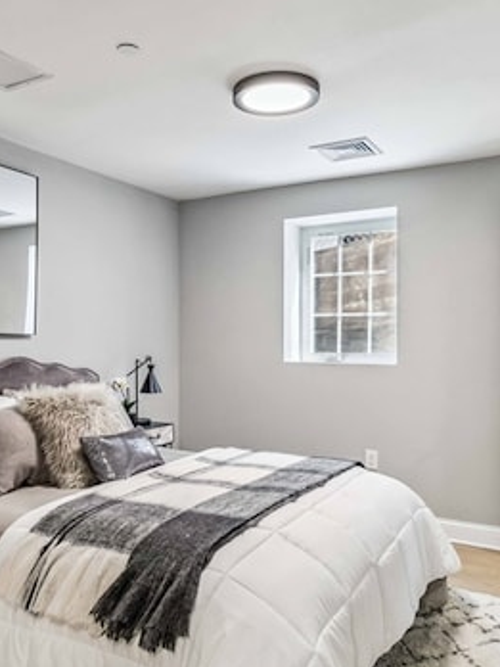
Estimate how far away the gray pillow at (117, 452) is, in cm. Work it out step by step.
Opposite edges: (86, 462), (158, 447)
Real size ≈ 33.2 cm
Apparent size = √((158 − 86)² + (462 − 447)²) = 74 px
Focal length ≈ 630 px
Depth = focal length × real size ÷ apparent size = 630 × 33.2 ÷ 74 = 282.6 cm
